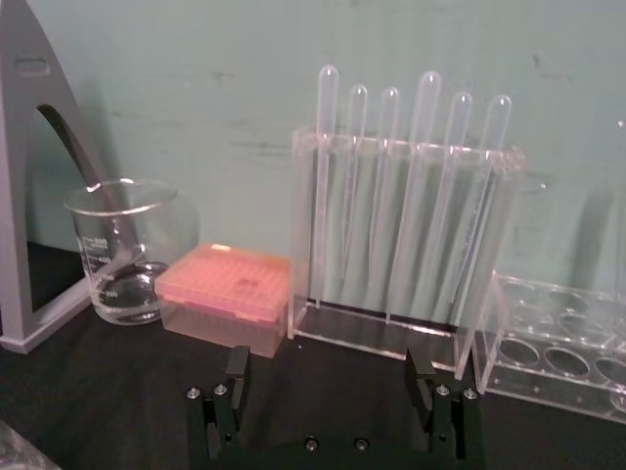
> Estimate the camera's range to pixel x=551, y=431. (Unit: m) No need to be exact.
0.27 metres
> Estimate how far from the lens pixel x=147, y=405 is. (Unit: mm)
282 millimetres
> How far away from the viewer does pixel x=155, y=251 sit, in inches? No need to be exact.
14 inches
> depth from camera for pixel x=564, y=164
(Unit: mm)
296 millimetres
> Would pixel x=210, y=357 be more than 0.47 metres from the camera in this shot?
no
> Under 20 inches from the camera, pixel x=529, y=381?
yes
